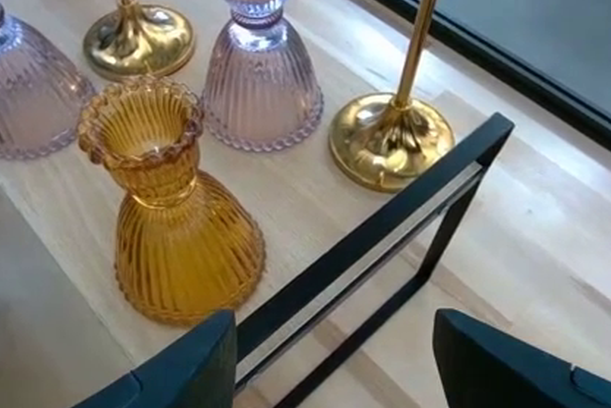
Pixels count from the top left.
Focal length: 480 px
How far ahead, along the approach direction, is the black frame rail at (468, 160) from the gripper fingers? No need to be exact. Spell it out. twelve centimetres
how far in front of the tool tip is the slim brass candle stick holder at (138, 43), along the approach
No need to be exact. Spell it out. twenty centimetres
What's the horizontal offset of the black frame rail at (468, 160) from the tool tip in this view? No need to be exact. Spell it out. six centimetres right
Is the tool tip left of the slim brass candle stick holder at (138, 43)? nope
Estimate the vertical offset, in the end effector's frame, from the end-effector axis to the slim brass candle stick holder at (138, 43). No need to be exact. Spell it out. seven centimetres up
